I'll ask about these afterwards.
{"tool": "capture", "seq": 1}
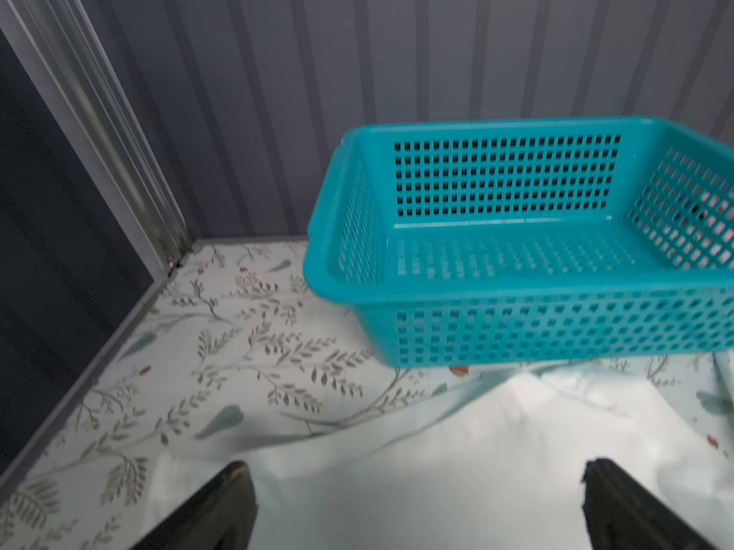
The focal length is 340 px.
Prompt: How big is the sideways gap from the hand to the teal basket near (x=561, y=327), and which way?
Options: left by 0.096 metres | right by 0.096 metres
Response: right by 0.096 metres

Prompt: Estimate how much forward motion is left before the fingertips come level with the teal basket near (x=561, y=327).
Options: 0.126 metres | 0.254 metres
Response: 0.126 metres

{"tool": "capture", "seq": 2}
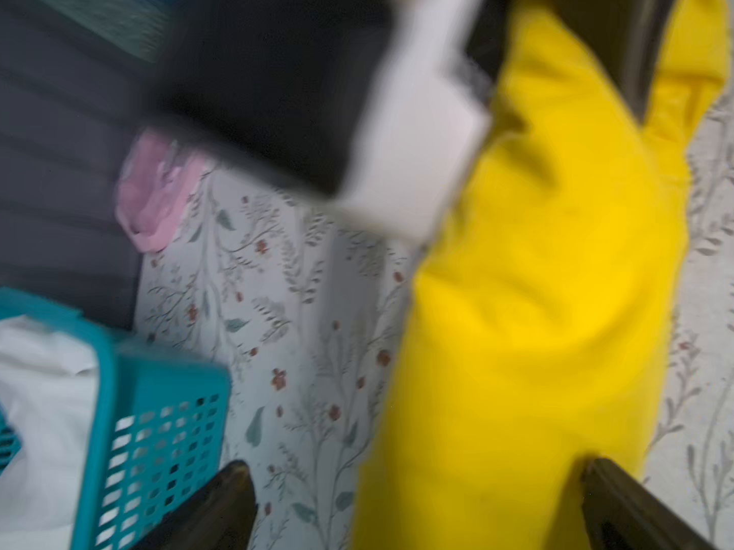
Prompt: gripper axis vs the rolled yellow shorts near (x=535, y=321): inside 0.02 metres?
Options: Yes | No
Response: No

